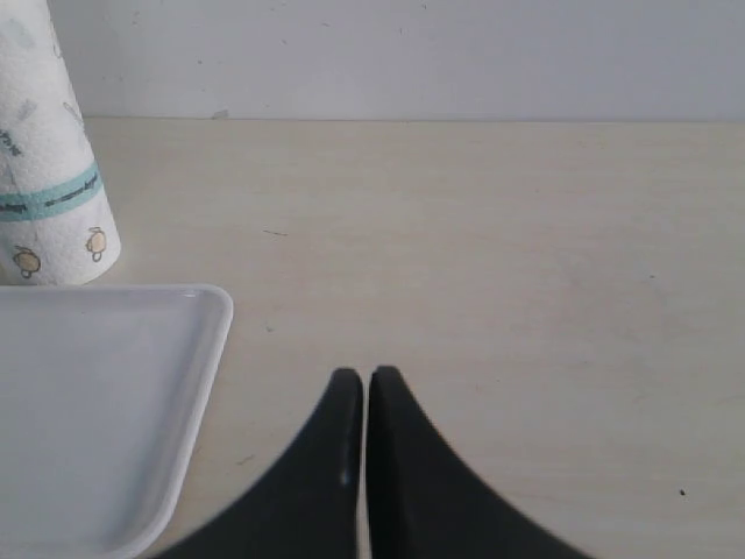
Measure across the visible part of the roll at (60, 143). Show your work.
Physical span ≈ 16.0 cm
Endpoints: (60, 48), (60, 283)
Apparent span = 283 − 48 = 235 px
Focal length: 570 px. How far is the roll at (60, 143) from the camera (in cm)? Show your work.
Distance from the camera = focal length × physical span ÷ apparent span = 570 × 16.0 ÷ 235 = 38.8 cm
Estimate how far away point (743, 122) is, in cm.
63.1
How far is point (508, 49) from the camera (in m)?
0.60
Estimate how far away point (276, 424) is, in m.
0.32
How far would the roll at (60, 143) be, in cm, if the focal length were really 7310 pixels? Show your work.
Distance from the camera = focal length × physical span ÷ apparent span = 7310 × 16.0 ÷ 235 = 497.7 cm
